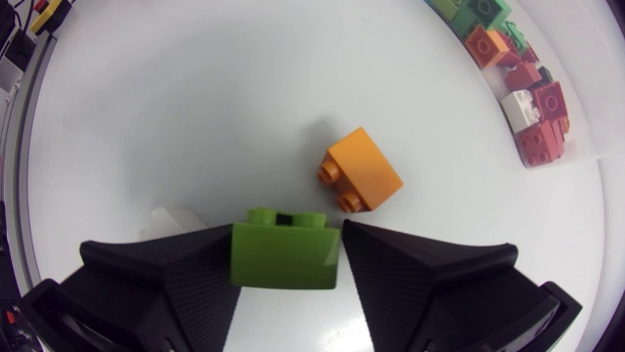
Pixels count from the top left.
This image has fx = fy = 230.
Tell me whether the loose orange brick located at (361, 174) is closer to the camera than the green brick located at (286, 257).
no
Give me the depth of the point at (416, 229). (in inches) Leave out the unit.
5
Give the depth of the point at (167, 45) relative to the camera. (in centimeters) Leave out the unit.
13
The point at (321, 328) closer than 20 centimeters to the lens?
yes
